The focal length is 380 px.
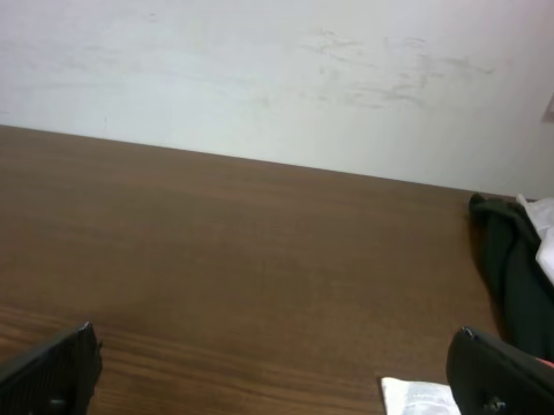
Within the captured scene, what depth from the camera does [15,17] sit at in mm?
561

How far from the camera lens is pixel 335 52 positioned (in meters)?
0.55

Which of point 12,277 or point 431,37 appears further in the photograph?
point 431,37

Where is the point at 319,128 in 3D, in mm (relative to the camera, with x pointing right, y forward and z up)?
(68, 603, 127)

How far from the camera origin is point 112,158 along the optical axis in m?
0.58

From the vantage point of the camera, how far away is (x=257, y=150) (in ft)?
2.06

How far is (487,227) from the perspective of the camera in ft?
1.57

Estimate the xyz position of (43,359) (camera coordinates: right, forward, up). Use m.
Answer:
(-0.046, 0.072, -0.030)

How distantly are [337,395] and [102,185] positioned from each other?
40.2 cm

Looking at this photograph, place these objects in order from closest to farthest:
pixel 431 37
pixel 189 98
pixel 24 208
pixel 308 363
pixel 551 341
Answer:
1. pixel 308 363
2. pixel 551 341
3. pixel 24 208
4. pixel 431 37
5. pixel 189 98

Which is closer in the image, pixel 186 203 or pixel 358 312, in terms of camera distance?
pixel 358 312

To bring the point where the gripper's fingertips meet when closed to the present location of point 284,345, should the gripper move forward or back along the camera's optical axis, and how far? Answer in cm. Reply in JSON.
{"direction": "forward", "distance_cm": 21.3}

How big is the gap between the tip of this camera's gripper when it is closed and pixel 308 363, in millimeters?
220

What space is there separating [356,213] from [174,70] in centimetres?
35.3

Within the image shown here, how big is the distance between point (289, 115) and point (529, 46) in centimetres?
35.3

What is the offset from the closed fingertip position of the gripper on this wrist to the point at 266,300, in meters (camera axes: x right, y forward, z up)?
(-0.009, 0.256, -0.052)

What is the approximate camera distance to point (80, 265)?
364mm

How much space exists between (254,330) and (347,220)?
228 mm

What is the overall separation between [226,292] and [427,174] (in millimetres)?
424

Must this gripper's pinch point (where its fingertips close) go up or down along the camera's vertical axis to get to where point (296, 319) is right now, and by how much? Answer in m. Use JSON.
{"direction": "down", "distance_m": 0.065}

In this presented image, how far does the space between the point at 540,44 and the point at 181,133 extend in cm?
54.9

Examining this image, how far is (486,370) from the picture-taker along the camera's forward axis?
3.13 inches

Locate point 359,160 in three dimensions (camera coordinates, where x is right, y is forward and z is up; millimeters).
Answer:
(137, 623, 78)

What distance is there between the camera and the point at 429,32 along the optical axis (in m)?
0.53

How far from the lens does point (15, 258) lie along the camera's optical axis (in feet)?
1.19

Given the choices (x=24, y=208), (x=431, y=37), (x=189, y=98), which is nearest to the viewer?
(x=24, y=208)
